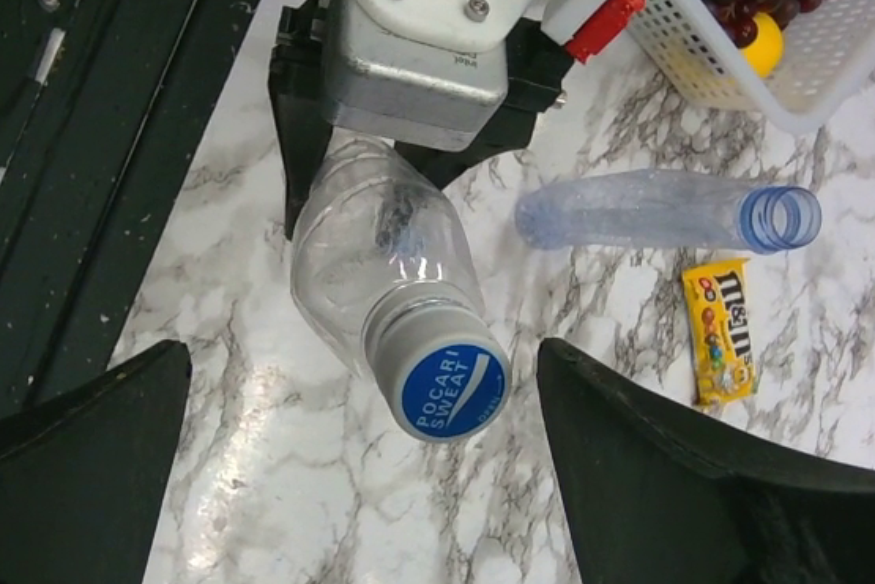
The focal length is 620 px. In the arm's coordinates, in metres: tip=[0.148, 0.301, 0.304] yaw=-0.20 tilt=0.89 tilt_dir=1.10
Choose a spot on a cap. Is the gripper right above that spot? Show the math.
Cap: at (439, 363)
Going straight down, the gripper lands at: (355, 352)
Gap right in the image: about 0.013 m
Gap up in the image: about 0.000 m
Image right, in the arm's axes = (cos(yaw), sin(yaw)) = (cos(-0.20), sin(-0.20)) = (0.980, -0.199)
Image up, in the arm's axes = (-sin(yaw), cos(yaw)) = (0.199, 0.980)
Move = gap right * image right + gap up * image up = 0.013 * (0.980, -0.199) + 0.000 * (0.199, 0.980) = (0.013, -0.003) m
Target = tip + move = (0.148, 0.301) + (0.013, -0.003) = (0.161, 0.298) m
Distance to move = sqrt(0.013^2 + (-0.003)^2) = 0.013 m
Lined up (within 0.02 m)? 0.013 < 0.02, so yes
